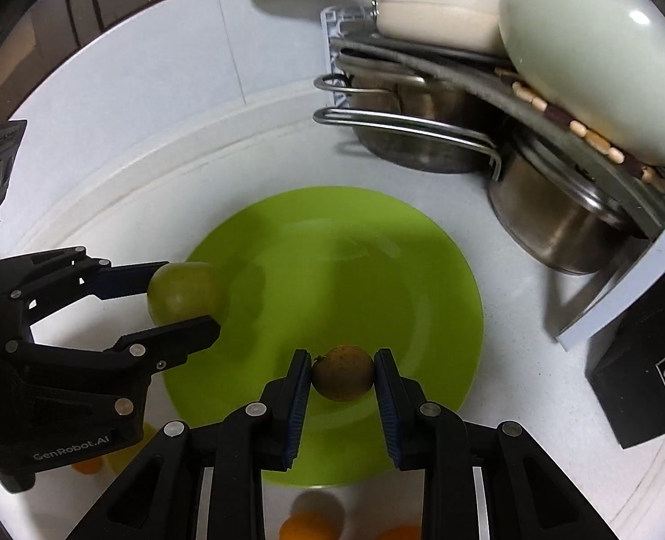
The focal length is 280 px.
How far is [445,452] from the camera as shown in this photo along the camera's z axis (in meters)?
0.053

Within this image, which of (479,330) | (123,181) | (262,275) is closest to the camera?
(479,330)

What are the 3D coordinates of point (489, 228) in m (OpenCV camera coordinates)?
(0.142, -0.039, 0.221)

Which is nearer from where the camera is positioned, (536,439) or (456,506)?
(456,506)

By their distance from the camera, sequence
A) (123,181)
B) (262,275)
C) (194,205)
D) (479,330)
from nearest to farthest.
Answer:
(479,330), (262,275), (194,205), (123,181)

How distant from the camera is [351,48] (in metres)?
0.225

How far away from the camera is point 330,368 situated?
0.350 feet

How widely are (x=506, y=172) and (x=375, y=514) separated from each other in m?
0.266

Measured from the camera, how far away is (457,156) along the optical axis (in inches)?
9.69

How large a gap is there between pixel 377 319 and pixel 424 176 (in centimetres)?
17.2

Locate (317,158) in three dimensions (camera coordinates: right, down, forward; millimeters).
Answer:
(-18, -129, 304)

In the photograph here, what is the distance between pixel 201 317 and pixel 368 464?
0.368 feet

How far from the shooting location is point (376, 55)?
0.655ft

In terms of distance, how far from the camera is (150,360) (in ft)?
0.300

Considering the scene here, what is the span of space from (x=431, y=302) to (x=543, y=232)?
0.117 m

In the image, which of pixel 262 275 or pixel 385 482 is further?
pixel 262 275

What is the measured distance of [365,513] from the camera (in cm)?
11.2

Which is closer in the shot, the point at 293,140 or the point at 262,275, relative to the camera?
the point at 262,275

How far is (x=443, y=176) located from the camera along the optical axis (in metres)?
0.267

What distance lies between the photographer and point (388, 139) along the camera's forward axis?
257 millimetres

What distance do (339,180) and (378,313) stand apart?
6.13 inches

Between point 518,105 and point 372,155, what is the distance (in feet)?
0.659

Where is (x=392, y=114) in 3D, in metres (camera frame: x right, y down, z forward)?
(0.051, -0.137, 0.213)
